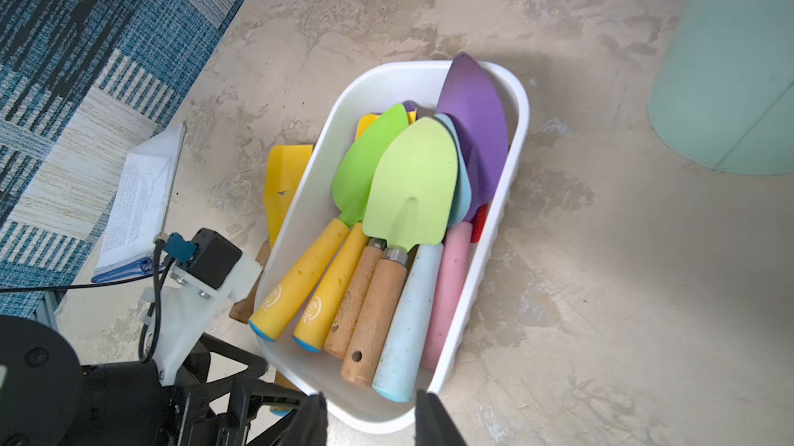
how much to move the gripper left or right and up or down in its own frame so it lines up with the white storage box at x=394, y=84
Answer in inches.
right 1 in, up 3 in
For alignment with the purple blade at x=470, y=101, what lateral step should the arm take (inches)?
right 3 in
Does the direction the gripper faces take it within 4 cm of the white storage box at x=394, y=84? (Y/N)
N
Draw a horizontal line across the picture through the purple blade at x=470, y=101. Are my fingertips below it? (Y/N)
Y
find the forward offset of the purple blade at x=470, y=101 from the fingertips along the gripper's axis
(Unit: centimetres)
19 cm
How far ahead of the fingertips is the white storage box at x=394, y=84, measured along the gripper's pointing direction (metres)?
0.24 m
